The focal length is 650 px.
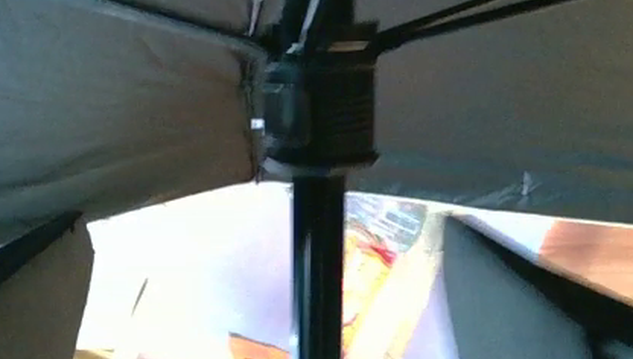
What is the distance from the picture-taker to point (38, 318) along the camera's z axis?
0.368ft

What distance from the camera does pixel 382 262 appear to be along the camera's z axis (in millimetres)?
674

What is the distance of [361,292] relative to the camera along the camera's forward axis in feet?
2.203

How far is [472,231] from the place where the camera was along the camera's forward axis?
0.426 ft

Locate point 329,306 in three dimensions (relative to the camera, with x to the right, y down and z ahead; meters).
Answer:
(0.002, 0.022, 0.115)

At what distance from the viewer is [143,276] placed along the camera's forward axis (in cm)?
61.9

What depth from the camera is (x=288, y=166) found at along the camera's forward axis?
0.106 metres

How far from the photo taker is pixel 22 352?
10.5cm

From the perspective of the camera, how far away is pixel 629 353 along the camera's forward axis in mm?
75

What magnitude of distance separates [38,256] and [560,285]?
87 mm

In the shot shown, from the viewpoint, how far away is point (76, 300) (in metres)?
0.136

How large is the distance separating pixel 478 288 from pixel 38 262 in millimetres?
79

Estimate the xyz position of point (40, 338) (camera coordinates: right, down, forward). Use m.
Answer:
(-0.049, 0.028, 0.113)

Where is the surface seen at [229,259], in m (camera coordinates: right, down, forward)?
(-0.104, 0.093, 0.766)
